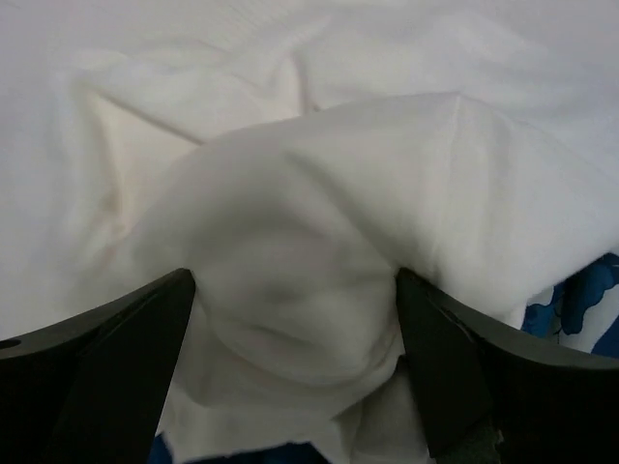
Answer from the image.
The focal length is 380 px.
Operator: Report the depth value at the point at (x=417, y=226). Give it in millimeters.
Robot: 126 millimeters.
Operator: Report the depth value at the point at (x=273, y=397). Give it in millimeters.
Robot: 147 millimeters.
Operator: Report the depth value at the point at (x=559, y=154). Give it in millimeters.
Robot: 142 millimeters.
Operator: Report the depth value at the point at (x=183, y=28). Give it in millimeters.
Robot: 217 millimeters.
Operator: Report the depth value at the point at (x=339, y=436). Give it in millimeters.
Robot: 149 millimeters.
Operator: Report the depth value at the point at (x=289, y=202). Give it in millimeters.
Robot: 134 millimeters.
